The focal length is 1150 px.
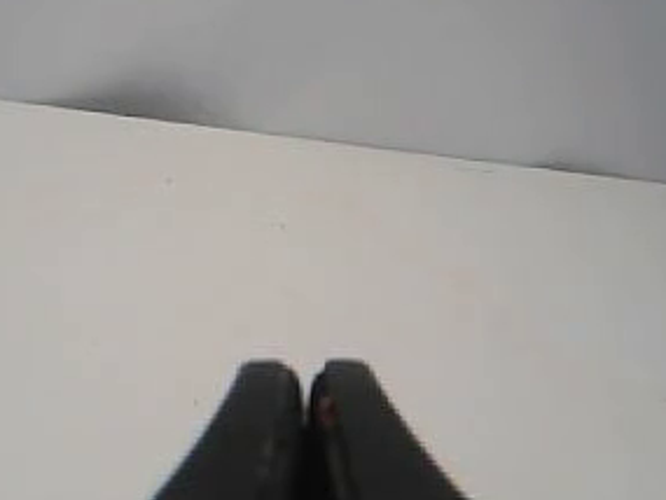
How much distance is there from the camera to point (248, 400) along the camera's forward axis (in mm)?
107

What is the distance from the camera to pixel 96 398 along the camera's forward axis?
18.64 inches

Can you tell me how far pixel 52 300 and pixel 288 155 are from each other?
23.5 centimetres

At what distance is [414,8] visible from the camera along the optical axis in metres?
0.721

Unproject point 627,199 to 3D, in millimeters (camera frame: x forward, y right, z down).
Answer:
(745, 188, -33)

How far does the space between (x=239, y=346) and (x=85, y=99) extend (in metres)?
0.289

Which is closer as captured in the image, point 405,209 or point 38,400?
point 38,400

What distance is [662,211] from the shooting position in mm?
739

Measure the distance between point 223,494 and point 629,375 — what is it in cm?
49.1

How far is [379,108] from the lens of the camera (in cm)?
75.2

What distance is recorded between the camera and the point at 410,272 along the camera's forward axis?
614 mm

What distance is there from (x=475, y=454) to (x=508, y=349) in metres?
0.090

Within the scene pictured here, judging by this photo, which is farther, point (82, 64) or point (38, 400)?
point (82, 64)

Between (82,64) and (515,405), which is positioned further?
(82,64)

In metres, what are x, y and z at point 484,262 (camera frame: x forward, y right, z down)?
(0.636, 0.083, 0.007)

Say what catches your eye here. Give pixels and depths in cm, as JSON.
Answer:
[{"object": "table", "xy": [475, 276], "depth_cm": 62.0}]

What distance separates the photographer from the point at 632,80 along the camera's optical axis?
74.5 centimetres

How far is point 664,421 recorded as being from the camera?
0.526 m
